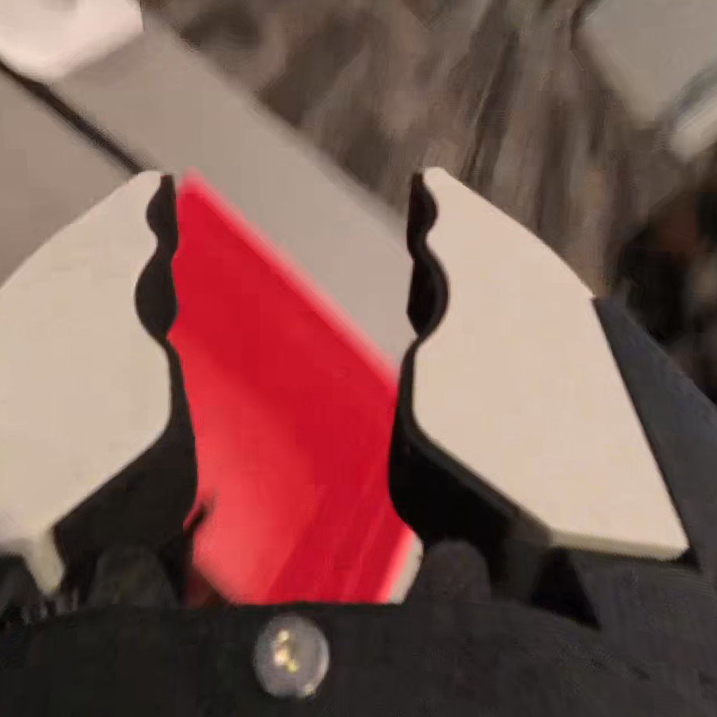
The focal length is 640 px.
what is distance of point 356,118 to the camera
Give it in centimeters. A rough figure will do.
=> around 202cm
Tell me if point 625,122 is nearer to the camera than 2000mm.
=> nope
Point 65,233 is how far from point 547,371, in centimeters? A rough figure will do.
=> around 8cm
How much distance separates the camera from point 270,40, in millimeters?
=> around 1935mm
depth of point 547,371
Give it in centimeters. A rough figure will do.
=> around 9cm
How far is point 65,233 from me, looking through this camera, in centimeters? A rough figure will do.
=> around 10cm
